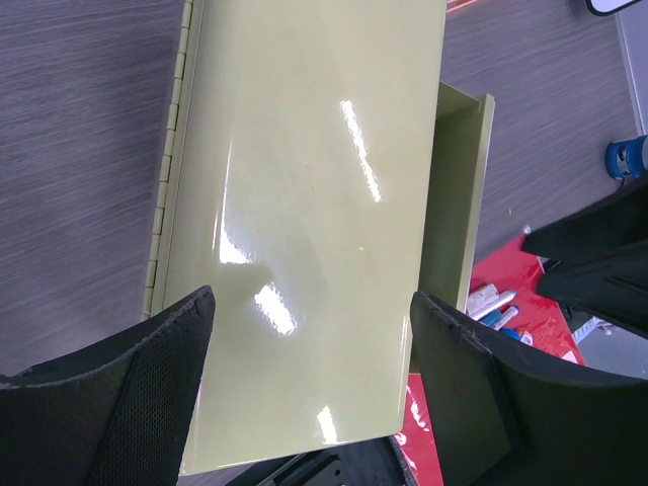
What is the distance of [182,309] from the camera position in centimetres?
11.7

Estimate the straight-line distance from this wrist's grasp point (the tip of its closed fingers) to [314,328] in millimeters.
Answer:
56

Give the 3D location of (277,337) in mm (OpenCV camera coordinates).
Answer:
(-22, 44, 189)

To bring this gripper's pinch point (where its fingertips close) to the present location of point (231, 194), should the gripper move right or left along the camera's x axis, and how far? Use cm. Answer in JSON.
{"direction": "left", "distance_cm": 3.8}

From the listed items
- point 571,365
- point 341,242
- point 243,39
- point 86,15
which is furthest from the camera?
point 86,15

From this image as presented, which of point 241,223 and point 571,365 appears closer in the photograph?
point 571,365

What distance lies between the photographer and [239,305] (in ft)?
0.588

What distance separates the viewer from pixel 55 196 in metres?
0.310

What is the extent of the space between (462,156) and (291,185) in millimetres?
210

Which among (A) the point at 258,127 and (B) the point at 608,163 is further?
(B) the point at 608,163

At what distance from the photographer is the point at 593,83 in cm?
62.1

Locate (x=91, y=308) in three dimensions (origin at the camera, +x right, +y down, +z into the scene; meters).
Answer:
(-0.191, 0.052, 0.323)

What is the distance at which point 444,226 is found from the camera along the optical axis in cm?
34.8

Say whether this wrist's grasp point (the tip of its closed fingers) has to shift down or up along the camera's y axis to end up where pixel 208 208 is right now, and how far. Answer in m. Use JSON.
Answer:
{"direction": "up", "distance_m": 0.034}

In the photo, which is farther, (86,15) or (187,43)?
(86,15)

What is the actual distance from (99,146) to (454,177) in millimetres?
300

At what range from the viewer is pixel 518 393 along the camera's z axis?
7.2 centimetres

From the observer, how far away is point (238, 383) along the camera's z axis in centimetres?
17.9

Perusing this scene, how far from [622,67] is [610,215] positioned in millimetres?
569

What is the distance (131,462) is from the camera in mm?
81

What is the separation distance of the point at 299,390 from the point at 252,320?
4.4 cm

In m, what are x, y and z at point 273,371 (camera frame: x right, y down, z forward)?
(-0.024, 0.060, 0.188)

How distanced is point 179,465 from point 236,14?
0.175 meters

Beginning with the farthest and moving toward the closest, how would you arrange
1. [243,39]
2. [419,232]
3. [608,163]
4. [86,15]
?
[608,163], [86,15], [419,232], [243,39]

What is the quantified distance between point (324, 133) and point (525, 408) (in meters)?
0.160

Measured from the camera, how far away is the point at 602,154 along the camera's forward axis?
0.636 metres

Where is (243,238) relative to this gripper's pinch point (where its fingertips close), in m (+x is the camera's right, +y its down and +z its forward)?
(-0.033, -0.021, 0.030)
